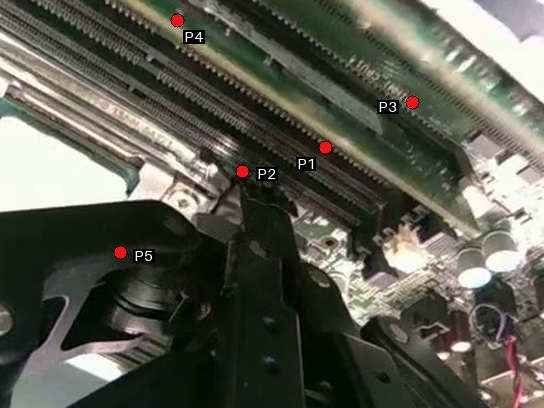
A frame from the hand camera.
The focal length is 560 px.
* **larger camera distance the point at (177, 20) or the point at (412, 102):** the point at (412, 102)
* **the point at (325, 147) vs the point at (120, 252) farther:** the point at (325, 147)
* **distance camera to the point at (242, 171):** 15.3 cm
